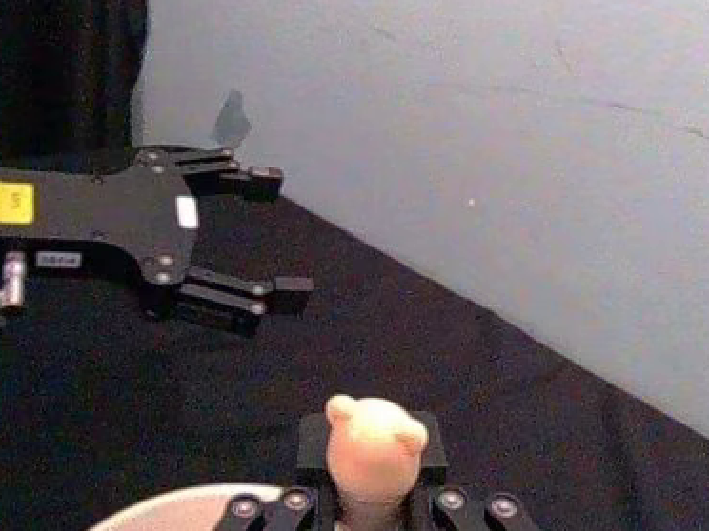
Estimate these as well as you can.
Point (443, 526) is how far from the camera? approx. 0.136m
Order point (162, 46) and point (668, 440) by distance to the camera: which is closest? point (668, 440)
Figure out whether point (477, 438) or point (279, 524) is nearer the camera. point (279, 524)
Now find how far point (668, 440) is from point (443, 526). approx. 0.371m
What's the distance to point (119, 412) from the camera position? approx. 0.417m
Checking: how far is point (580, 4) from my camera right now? approx. 0.477m
